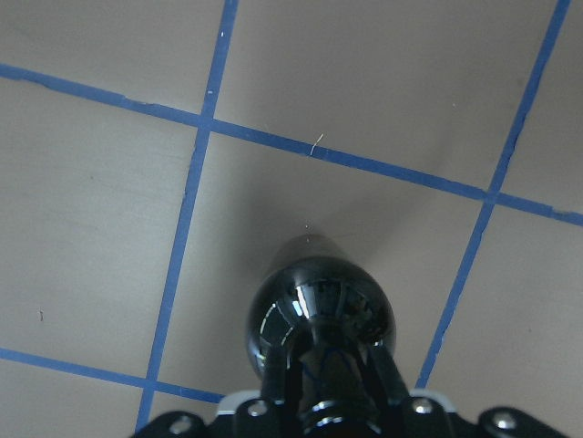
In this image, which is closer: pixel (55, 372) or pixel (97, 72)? pixel (97, 72)
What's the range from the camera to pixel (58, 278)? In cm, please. 35.7
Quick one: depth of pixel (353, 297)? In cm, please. 19.6
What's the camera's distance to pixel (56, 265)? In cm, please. 35.5
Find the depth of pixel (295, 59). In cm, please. 32.2
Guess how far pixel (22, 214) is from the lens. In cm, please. 34.4
